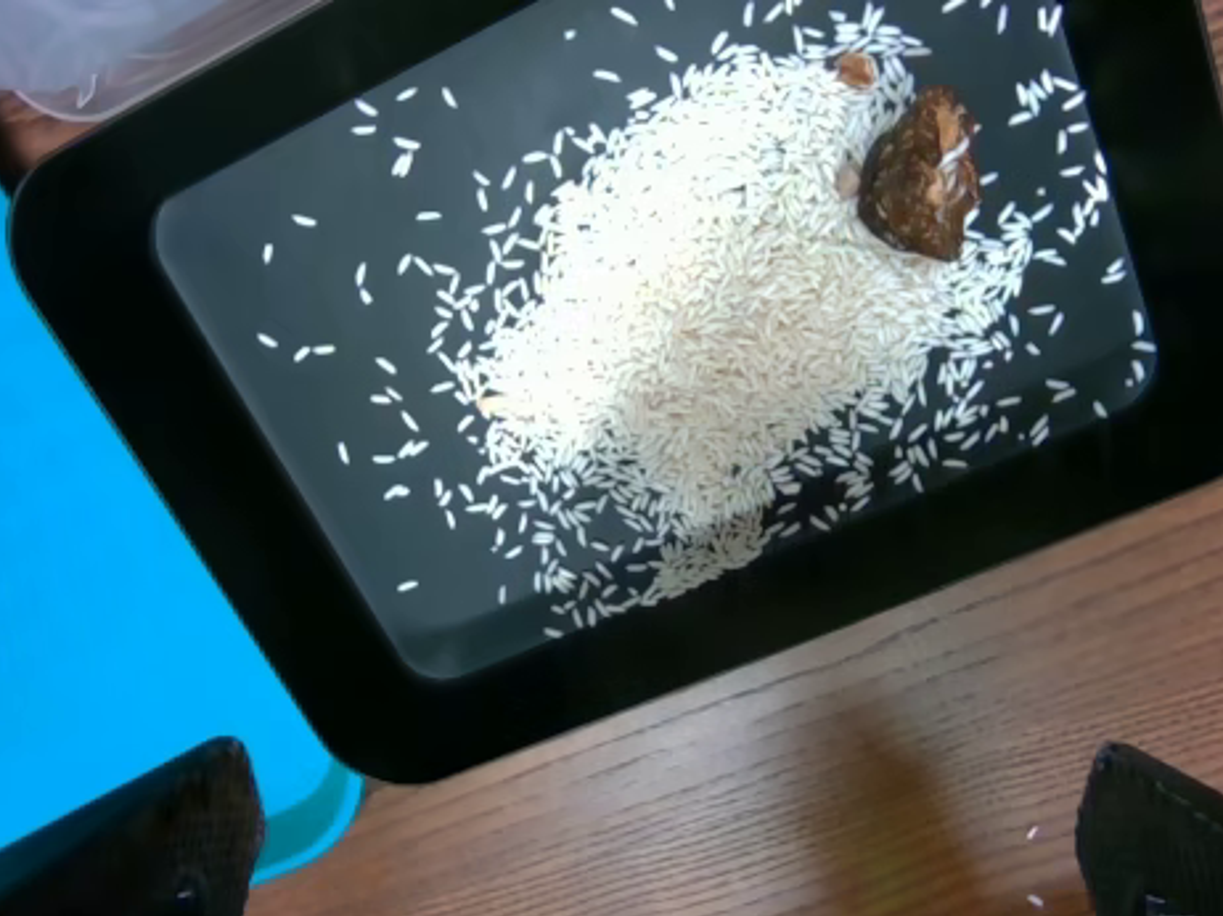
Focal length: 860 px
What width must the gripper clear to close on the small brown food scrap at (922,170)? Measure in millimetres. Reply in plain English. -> Approximately 28 millimeters.
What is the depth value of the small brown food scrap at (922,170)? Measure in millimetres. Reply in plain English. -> That's 205 millimeters.
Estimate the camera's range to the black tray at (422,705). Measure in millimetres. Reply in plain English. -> Roughly 273 millimeters from the viewpoint.
